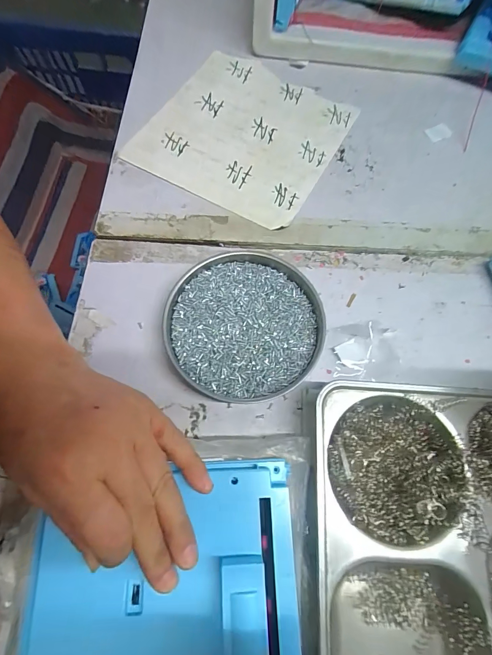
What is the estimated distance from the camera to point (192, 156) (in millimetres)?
375

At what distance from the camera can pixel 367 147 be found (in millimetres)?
386

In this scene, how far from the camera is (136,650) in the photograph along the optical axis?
18.4cm

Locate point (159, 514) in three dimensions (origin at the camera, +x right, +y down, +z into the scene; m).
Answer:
(-0.049, 0.105, 0.187)

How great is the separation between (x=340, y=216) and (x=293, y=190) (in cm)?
5.8

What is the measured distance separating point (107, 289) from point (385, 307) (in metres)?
0.27

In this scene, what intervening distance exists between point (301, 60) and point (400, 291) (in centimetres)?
34.1

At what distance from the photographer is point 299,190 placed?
36.0cm

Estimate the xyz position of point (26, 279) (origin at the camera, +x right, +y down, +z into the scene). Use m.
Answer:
(-0.168, -0.037, 0.256)

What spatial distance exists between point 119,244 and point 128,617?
11.70 inches

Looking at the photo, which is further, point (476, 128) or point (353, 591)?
point (476, 128)

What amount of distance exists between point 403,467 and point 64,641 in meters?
0.23

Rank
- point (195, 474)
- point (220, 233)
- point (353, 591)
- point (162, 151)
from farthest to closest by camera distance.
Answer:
point (162, 151) → point (220, 233) → point (353, 591) → point (195, 474)

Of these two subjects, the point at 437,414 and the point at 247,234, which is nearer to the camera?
the point at 437,414

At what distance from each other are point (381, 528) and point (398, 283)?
217mm

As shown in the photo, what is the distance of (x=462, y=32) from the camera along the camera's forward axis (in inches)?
17.08

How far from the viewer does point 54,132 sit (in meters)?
1.10

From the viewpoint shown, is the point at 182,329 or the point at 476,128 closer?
the point at 182,329

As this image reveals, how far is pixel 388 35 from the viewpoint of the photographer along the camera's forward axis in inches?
17.46

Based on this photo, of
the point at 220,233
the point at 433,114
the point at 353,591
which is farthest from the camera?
the point at 433,114

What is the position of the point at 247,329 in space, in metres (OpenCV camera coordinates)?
(0.001, 0.002, 0.304)

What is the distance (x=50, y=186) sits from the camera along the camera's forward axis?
4.027 ft

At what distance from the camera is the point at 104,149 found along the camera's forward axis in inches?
43.17
